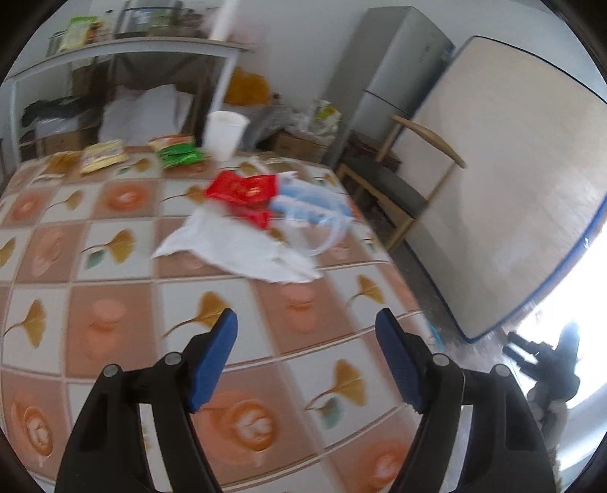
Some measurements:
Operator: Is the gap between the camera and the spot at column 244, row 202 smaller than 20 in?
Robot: Yes.
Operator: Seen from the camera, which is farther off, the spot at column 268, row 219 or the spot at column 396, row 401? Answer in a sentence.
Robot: The spot at column 268, row 219 sits farther back.
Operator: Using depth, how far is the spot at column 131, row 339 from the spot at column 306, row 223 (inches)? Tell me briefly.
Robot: 11.2 in
